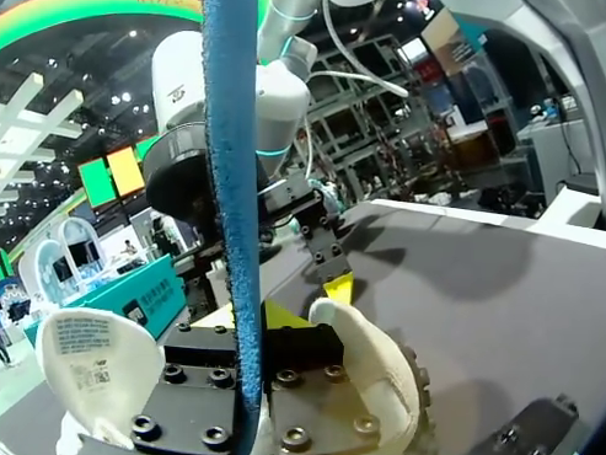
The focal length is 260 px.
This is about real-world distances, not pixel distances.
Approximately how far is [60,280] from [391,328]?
620.7 centimetres

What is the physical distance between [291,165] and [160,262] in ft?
6.18

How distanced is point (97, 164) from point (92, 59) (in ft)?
10.55

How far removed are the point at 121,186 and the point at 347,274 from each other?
24.467 feet

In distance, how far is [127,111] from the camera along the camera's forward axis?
519.7 cm

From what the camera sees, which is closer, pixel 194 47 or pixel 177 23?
pixel 194 47

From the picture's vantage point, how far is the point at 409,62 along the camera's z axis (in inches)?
84.20

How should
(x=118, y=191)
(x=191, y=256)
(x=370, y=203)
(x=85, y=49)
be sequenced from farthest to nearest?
(x=118, y=191), (x=85, y=49), (x=370, y=203), (x=191, y=256)

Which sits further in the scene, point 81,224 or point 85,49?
point 81,224

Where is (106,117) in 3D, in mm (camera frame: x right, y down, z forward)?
(-5042, -2824, 4887)

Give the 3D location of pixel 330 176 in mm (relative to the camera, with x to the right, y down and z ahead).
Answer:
(240, -439, 2235)

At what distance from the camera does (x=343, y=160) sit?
2.28 m

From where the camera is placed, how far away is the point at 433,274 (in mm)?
289

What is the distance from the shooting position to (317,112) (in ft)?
7.09

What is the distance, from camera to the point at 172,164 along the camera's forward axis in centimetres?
12.7

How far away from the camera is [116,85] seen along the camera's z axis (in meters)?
4.15

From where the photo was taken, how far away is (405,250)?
15.73 inches

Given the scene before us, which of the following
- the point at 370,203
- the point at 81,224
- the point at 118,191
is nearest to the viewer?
the point at 370,203

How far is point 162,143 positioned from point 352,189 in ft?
7.77

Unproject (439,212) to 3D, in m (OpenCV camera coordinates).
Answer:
(0.274, -0.025, 0.470)

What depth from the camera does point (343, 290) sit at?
0.16 meters

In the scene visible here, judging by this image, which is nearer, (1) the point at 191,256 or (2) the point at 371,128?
(1) the point at 191,256

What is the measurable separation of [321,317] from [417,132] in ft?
8.85
